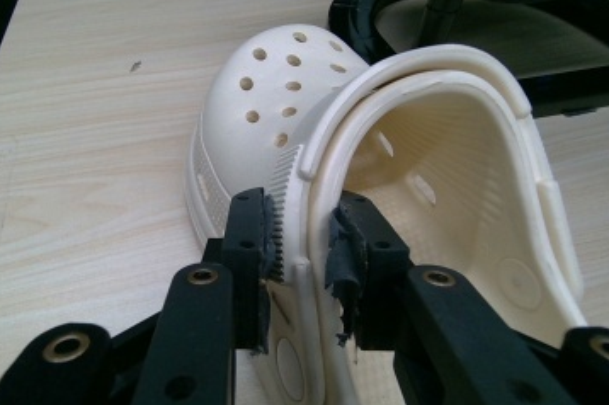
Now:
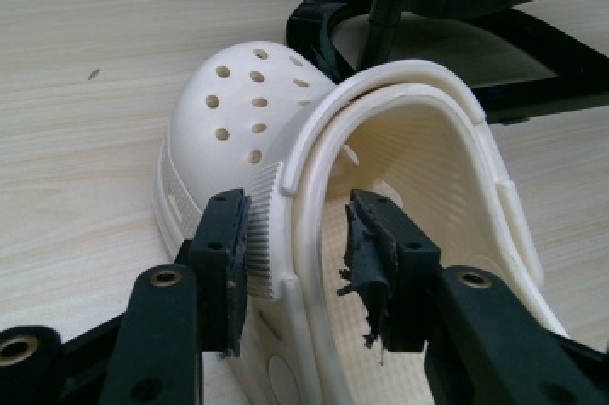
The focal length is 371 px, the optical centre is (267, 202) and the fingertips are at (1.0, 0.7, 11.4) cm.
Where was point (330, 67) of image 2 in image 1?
[369, 52]
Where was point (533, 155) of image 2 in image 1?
[601, 150]
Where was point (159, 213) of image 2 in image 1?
[190, 199]
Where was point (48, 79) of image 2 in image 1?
[91, 72]
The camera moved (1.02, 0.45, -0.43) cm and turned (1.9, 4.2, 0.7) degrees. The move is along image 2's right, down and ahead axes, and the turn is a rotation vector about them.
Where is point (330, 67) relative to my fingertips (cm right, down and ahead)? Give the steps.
Same point in image 1: (369, 52)
Lens distortion: small
Without the rotation = (369, 52) rotated by (-1.9, -4.2, -0.7) degrees = (337, 67)
Parallax in x = 337 − 330 = 7 px, too small to triangulate
Depth by eye ≈ 29.1 cm
Right of the camera = (x − centre x) × depth ÷ focal length = (330 − 267) × 29.1 ÷ 371 = 4.9 cm
Down from the camera = (y − centre y) × depth ÷ focal length = (67 − 202) × 29.1 ÷ 371 = -10.6 cm
Offset = (right, down, depth) − fingertips = (4.9, -10.6, 29.1) − (1.0, 0.7, 11.4) = (3.9, -11.3, 17.7) cm
Is that point where the fingertips would close? no
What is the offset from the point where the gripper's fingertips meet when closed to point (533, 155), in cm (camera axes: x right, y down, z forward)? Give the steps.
Same point in image 1: (601, 150)
Lens distortion: small
Without the rotation = (601, 150) rotated by (-1.9, -4.2, -0.7) degrees = (553, 162)
Parallax in x = 553 − 533 = 20 px
Pixels from centre = 553 − 267 = 286 px
Depth = (focal length × move right − pixels from centre × move ahead) ÷ parallax = (371 × 1.02 − 286 × (-0.43)) ÷ 20 = (378.42 − (-122.98)) ÷ 20 = 501.4 ÷ 20 = 25.1 cm
Right of the camera ≈ 18.2 cm
Down from the camera ≈ -3.2 cm
Offset = (right, down, depth) − fingertips = (18.2, -3.2, 25.1) − (1.0, 0.7, 11.4) = (17.2, -3.9, 13.7) cm
Is that point where the fingertips would close? no
